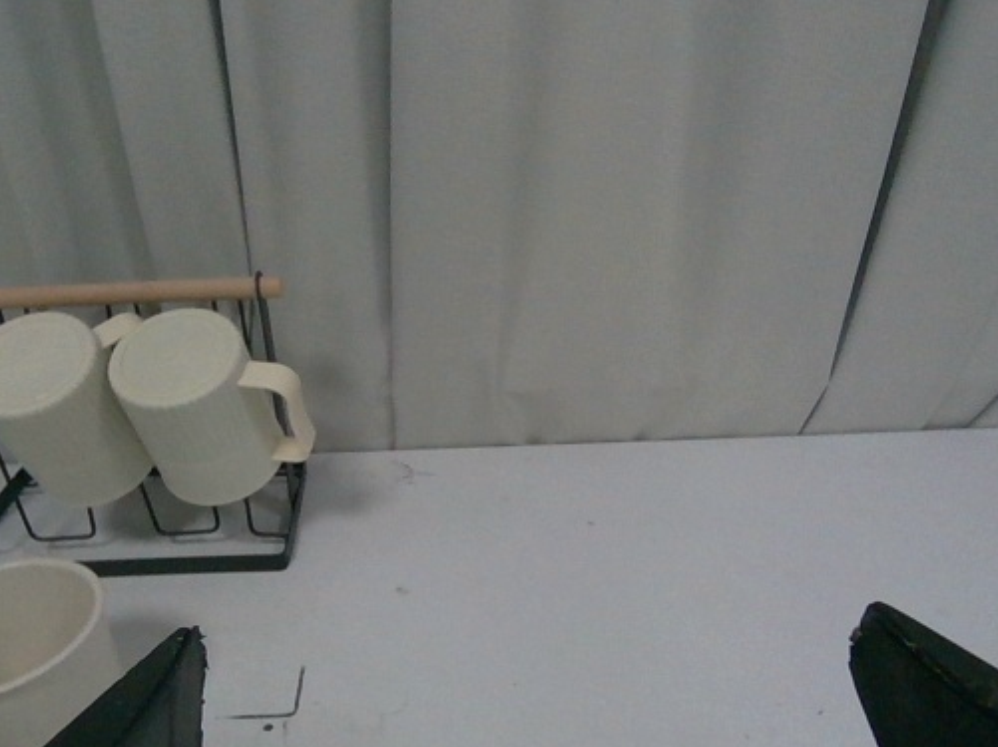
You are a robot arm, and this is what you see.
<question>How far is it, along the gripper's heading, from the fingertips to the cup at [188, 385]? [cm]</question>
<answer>31.1 centimetres</answer>
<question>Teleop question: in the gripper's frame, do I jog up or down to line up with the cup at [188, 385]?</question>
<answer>down</answer>
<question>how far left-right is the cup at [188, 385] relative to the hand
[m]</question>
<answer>0.140 metres left</answer>
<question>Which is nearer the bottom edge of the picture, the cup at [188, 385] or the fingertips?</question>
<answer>the fingertips</answer>
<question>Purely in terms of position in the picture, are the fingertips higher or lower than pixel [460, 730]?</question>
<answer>higher</answer>
